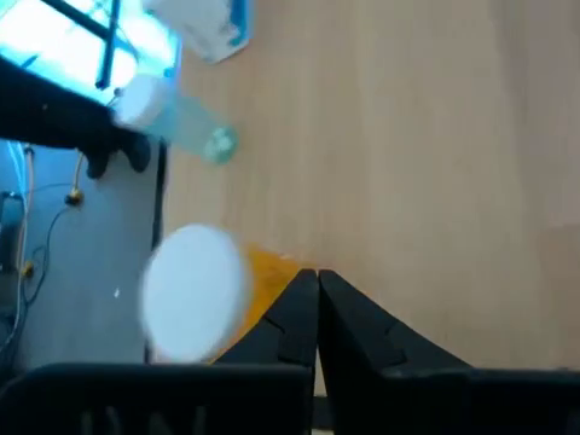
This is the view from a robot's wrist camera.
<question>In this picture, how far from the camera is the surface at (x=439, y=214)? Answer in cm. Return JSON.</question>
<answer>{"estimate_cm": 15.5}</answer>
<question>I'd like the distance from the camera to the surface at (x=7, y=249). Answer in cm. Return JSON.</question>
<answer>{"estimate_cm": 271.7}</answer>
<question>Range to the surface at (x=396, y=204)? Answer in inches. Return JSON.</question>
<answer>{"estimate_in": 6.5}</answer>
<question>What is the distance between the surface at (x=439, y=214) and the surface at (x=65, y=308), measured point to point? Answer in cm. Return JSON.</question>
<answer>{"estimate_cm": 243.6}</answer>
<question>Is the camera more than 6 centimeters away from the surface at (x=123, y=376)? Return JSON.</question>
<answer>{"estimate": false}</answer>
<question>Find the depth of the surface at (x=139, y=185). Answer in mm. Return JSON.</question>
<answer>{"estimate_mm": 1995}</answer>
